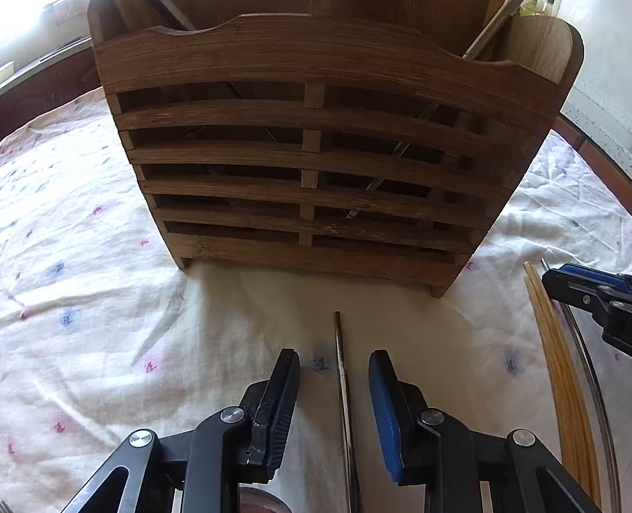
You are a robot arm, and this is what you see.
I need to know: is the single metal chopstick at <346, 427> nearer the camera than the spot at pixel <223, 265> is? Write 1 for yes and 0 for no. 1
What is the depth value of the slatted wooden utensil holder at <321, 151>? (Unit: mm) 94 mm
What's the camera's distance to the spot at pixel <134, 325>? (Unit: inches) 5.0 in
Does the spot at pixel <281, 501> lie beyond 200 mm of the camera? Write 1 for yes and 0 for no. 0
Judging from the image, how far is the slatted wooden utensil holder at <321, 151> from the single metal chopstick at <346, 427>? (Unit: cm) 10.1 cm
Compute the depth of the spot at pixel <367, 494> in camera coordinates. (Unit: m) 0.090 m
